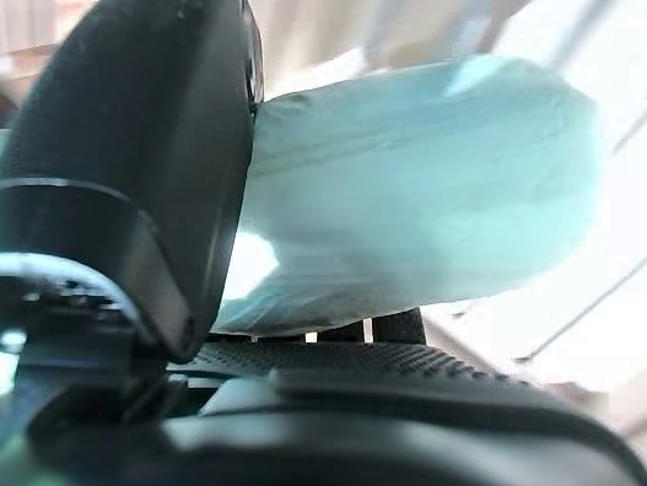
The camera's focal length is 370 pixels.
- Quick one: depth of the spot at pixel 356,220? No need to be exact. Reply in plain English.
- From where the picture was taken, the spot at pixel 356,220 is about 0.09 m away.
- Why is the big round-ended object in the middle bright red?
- It's pale blue-green, not red.
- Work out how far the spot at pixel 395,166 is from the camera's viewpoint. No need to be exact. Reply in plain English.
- The camera's distance to the spot at pixel 395,166 comes out to 0.09 m.
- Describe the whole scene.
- A black gripper fills the left and bottom of the view, with a textured dark surface along its lower part. Next to it is a large, pale blue-green object with a rounded end. The background is bright, washed out and blurry.
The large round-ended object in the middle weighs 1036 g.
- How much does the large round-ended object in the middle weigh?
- It weighs 1036 g.
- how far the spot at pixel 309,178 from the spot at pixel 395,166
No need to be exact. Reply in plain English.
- The estimated distance from the spot at pixel 395,166 to the spot at pixel 309,178 is 0.02 m.
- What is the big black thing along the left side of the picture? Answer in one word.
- Gripper
